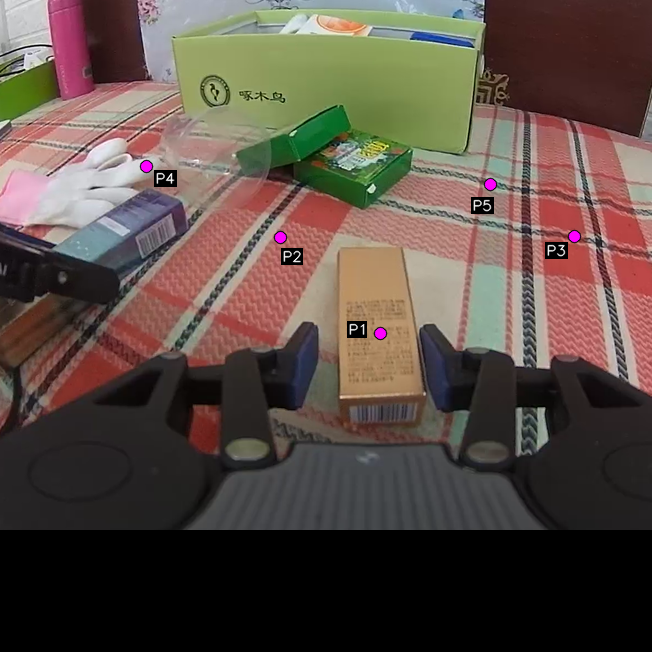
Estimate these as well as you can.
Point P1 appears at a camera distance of 13.7 centimeters.
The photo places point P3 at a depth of 22.7 centimeters.
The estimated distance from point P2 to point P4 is 12.2 centimeters.
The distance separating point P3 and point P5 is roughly 7.6 centimeters.
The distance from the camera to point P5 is 27.8 centimeters.
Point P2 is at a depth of 23.9 centimeters.
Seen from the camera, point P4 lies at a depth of 27.2 centimeters.
